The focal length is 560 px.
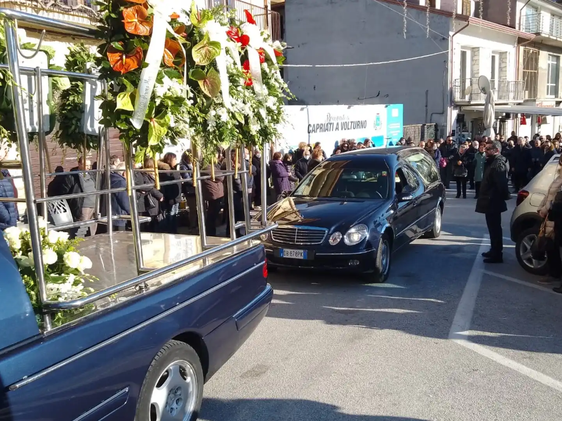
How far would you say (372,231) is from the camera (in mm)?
7126

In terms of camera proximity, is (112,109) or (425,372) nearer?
(112,109)

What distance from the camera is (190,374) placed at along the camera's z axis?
11.7ft

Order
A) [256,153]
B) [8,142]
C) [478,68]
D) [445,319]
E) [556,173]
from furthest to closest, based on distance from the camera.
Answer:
1. [478,68]
2. [256,153]
3. [556,173]
4. [445,319]
5. [8,142]

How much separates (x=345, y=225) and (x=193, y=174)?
3.65 metres

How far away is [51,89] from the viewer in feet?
13.4

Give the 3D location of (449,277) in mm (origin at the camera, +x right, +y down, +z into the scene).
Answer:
(2269, 905, 7588)

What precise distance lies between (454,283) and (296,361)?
3198 millimetres

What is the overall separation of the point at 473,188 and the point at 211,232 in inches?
453

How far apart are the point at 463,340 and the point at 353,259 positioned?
1.93 metres

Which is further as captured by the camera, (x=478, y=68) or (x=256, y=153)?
(x=478, y=68)

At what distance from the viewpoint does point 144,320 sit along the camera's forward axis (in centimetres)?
307

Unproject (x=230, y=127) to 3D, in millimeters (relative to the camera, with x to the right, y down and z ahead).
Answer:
(-347, -571, 3815)

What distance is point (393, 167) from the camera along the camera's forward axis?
835cm

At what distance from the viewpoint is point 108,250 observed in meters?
4.52

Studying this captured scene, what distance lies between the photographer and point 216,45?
3.49 metres

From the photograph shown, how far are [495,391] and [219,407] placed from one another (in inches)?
82.8

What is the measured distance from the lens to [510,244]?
9654 millimetres

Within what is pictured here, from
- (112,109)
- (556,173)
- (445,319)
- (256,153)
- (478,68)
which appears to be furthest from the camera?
(478,68)

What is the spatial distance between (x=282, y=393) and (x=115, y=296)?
1.75 m

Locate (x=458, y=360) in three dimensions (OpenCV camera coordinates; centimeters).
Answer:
(154, 131, 488)

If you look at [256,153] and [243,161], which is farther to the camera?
[256,153]

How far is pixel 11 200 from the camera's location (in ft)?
8.65
